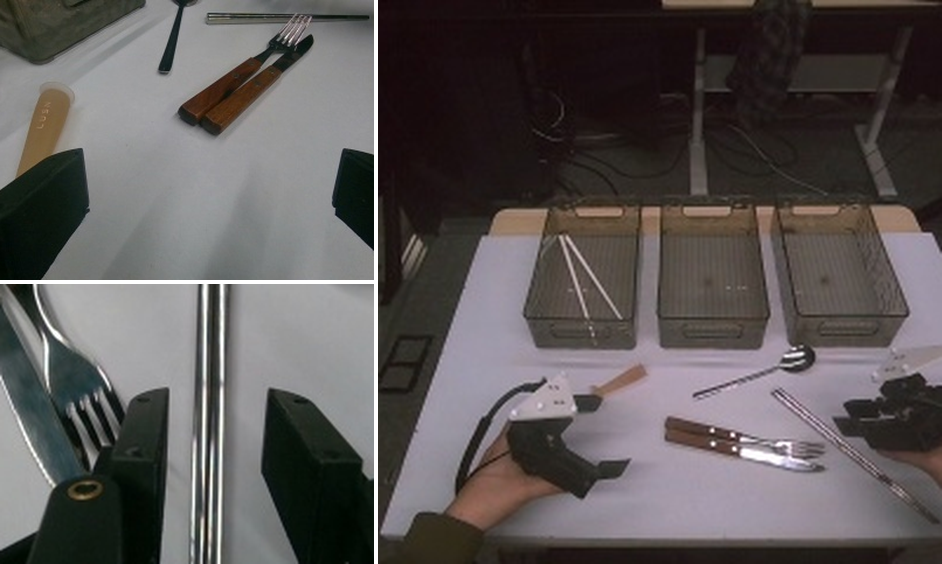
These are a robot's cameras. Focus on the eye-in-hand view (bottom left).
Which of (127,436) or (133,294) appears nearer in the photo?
(127,436)

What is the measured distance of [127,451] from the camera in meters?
0.08

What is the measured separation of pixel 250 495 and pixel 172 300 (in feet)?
0.28

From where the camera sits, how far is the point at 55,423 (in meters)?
0.16

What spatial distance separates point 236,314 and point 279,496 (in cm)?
10.0

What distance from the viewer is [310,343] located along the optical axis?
0.552ft

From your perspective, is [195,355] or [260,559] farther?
[195,355]

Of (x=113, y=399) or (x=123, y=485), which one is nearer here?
(x=123, y=485)

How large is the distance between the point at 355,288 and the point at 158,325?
0.08 m

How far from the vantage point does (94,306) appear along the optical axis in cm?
18.0

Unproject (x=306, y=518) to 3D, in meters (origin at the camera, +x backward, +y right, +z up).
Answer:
(-0.079, 0.022, -0.017)

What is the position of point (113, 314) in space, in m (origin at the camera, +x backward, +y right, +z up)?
(-0.178, -0.031, 0.047)

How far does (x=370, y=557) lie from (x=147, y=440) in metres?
0.04

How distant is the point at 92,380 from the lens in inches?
6.60

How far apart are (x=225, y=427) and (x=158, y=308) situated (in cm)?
5.9

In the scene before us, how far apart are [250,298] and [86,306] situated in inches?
2.78

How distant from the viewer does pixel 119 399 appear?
0.17m

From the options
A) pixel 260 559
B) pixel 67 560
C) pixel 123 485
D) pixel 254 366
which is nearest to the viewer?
pixel 67 560

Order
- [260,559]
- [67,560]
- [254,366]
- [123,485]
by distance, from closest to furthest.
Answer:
[67,560] → [123,485] → [260,559] → [254,366]

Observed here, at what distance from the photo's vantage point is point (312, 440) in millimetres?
80

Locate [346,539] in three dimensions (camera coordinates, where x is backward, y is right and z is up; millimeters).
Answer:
(-77, 28, -20)

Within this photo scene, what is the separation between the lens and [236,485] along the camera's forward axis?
0.15 m

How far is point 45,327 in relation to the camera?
6.86 inches
